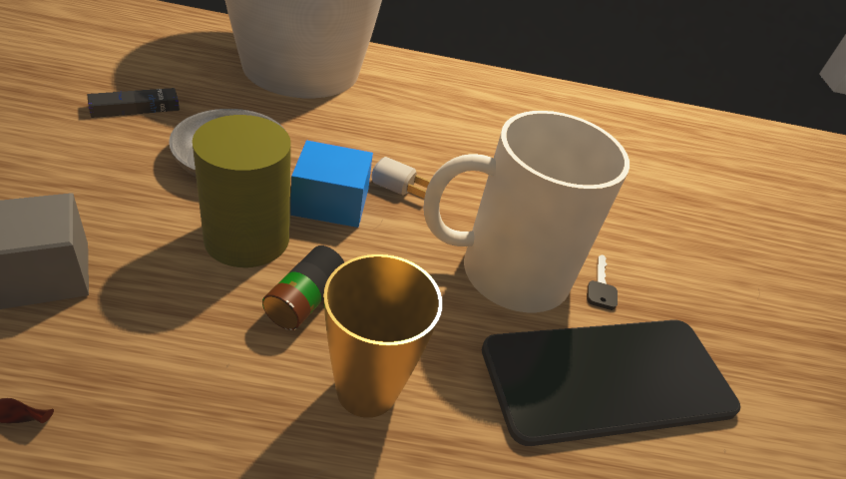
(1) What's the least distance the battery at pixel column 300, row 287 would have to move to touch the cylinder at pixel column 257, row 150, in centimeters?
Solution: 2.2
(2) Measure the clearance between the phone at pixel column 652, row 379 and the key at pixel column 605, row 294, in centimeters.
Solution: 1.7
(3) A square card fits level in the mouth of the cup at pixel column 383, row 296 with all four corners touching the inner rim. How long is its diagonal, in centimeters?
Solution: 5.2
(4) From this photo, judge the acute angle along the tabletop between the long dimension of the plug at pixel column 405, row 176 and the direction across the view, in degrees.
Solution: 25
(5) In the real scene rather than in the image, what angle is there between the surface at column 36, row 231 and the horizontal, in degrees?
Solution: 0
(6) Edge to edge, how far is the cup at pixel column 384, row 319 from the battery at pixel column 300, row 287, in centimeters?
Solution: 3.3
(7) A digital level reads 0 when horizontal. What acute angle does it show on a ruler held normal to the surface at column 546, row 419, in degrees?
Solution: 90
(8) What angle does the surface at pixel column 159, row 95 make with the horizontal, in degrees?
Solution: 2
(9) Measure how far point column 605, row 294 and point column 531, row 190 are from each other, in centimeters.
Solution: 12.1
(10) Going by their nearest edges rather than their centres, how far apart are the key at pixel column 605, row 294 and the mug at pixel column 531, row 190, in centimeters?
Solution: 1.1
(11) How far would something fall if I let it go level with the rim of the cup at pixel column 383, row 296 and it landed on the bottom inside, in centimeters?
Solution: 7.7
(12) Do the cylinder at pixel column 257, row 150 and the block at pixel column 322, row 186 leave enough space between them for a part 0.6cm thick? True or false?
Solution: true
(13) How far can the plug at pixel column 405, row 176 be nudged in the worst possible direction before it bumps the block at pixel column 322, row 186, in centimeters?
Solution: 0.5
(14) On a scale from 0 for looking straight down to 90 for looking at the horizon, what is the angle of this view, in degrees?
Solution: 47
